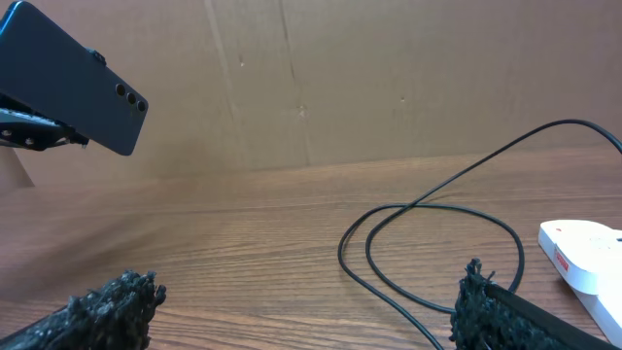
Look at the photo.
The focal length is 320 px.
Numbering them 1 and 2 from the left in this photo, which gets number 1, the phone @ 59,83 or the white adapter @ 579,243?
A. the phone B. the white adapter
A
If this photo were flipped top to bottom, which half would the white adapter @ 579,243 appear in, right or left?
A. left B. right
B
Suppose the image is cut down the middle and the two halves trade places. Would the phone @ 59,83 then sit in the right-hand half?
A. yes B. no
A
If a horizontal line swept down the image from its top edge, which would it touch first, the white adapter @ 579,243 or the phone @ 59,83?
A. the phone B. the white adapter
A
